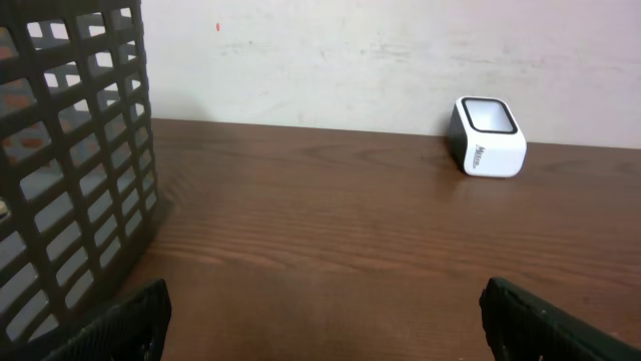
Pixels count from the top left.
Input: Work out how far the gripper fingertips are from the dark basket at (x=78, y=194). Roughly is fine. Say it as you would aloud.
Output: twenty centimetres
